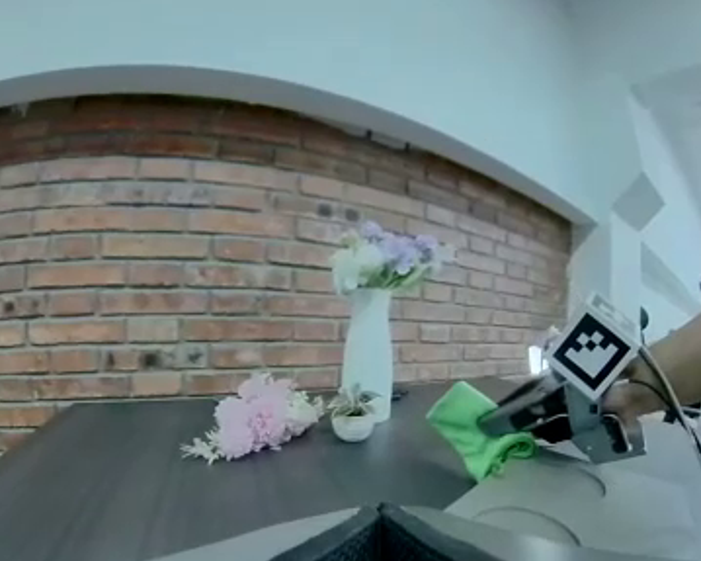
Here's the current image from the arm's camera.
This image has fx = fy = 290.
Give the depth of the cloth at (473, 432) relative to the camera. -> About 31.3 centimetres.
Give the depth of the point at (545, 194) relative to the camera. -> About 94.7 centimetres.
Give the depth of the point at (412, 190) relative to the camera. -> About 85.5 centimetres.
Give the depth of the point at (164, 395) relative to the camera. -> About 55.4 centimetres.
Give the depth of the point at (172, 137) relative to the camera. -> About 62.7 centimetres.
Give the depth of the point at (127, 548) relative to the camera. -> About 14.5 centimetres.
